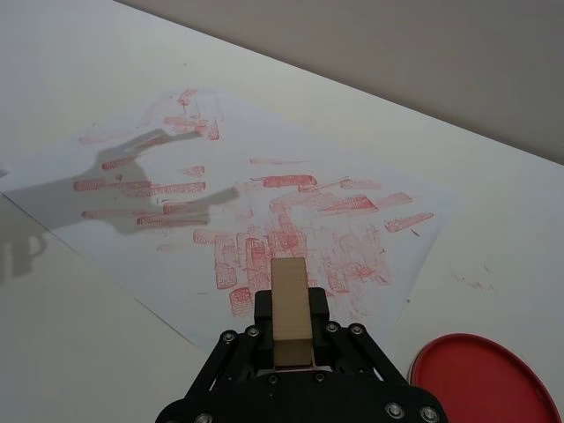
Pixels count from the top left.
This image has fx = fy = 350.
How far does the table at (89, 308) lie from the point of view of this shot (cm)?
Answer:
Estimated at 18.9 cm.
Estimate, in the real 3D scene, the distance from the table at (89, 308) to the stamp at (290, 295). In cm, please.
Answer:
Just about 11.6 cm.
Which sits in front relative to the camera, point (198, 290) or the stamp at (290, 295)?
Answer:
The stamp at (290, 295) sits closer.
